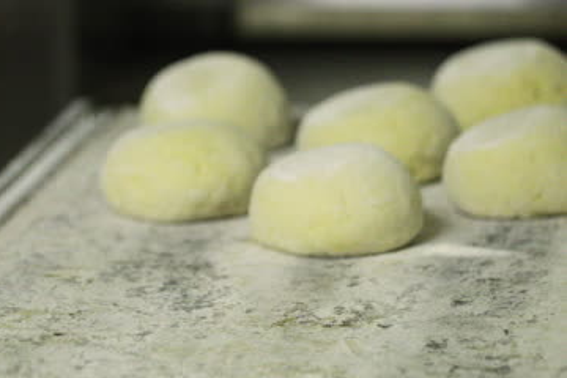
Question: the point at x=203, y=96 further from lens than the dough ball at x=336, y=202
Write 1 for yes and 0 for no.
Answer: 1

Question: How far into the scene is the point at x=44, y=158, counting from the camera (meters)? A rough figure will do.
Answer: 1.13m

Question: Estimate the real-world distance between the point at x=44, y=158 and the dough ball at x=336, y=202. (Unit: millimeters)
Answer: 236mm

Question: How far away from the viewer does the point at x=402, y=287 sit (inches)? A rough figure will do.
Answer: 36in

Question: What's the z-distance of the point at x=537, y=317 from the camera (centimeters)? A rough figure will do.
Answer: 88cm

